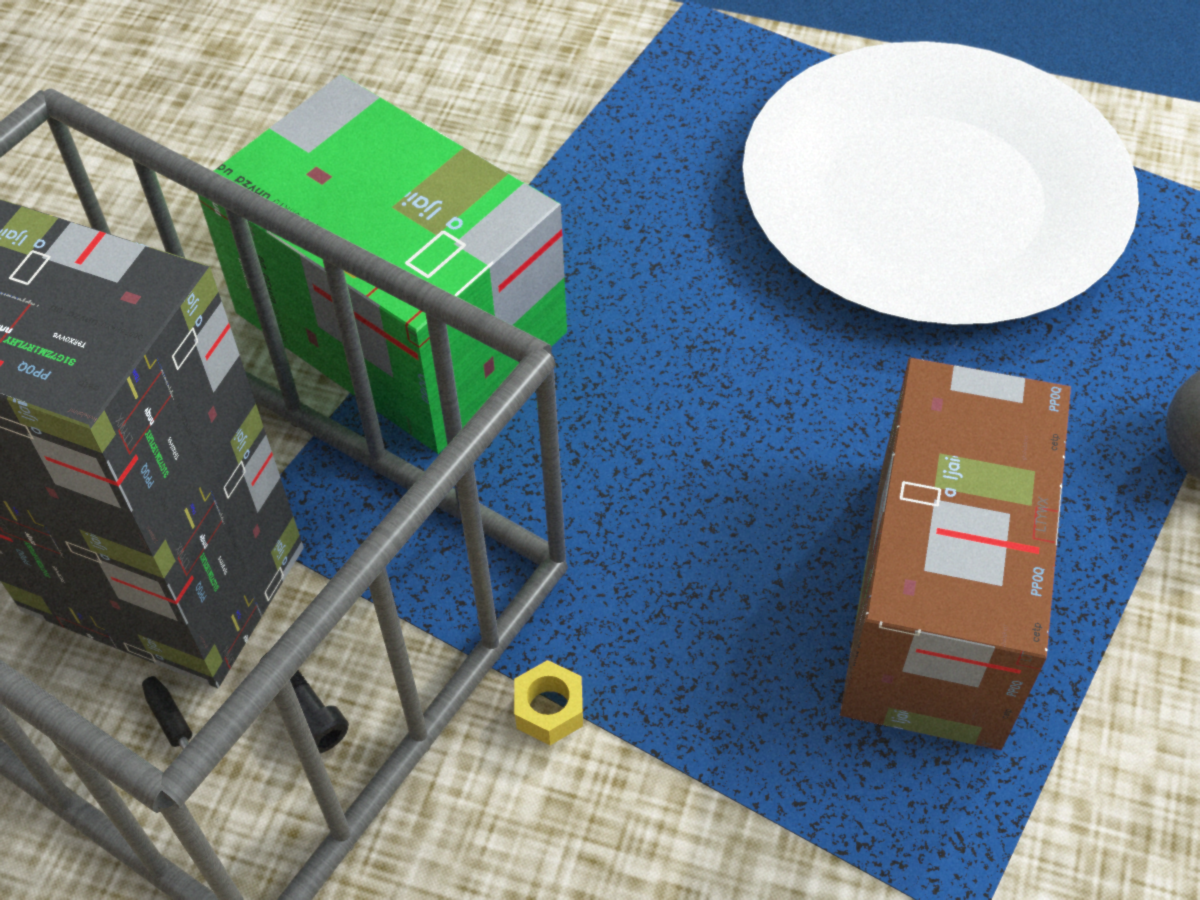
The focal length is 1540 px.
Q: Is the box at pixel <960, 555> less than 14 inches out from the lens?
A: No.
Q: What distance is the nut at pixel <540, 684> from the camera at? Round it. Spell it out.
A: Twenty-three inches.
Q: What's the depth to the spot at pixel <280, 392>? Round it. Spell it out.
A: Twenty-seven inches.
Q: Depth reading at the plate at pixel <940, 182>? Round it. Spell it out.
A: Thirty inches.
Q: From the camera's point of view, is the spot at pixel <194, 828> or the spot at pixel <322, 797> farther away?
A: The spot at pixel <322, 797>.
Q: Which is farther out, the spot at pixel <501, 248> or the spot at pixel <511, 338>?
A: The spot at pixel <501, 248>.
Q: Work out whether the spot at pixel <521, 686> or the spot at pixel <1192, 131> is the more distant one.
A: The spot at pixel <1192, 131>.
